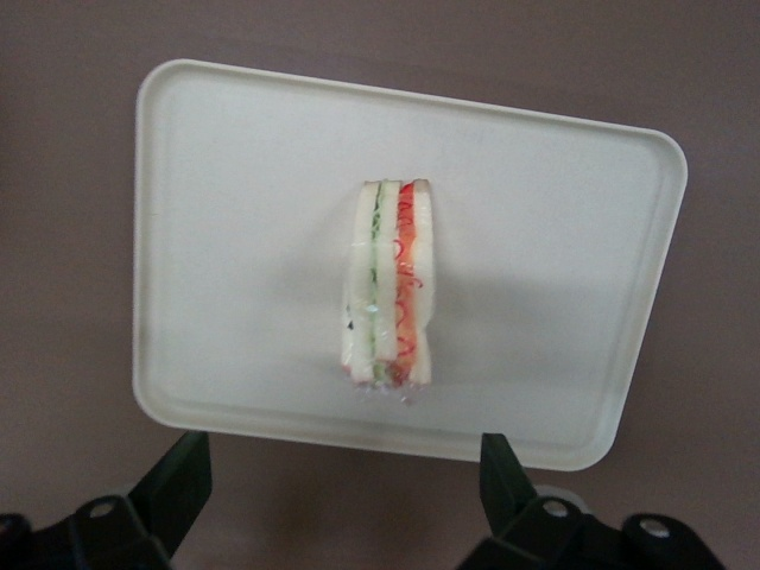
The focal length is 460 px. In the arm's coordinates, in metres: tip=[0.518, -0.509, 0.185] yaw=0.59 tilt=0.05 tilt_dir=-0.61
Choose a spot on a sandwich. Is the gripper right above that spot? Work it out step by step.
Sandwich: at (390, 283)
Where the gripper would land: (358, 337)
Error right in the image: about 0.019 m
Error up in the image: about 0.033 m
Image right, in the arm's axes = (cos(yaw), sin(yaw)) = (cos(0.59), sin(0.59)) = (0.831, 0.556)
Image up, in the arm's axes = (-sin(yaw), cos(yaw)) = (-0.556, 0.831)
Move = error right * image right + error up * image up = 0.019 * (0.831, 0.556) + 0.033 * (-0.556, 0.831) = (-0.003, 0.038) m
New position = tip + move = (0.518, -0.509) + (-0.003, 0.038) = (0.515, -0.471) m
Length of the move = sqrt((-0.003)^2 + 0.038^2) = 0.038 m
Lined up (within 0.02 m)? 0.038 >= 0.02, so no
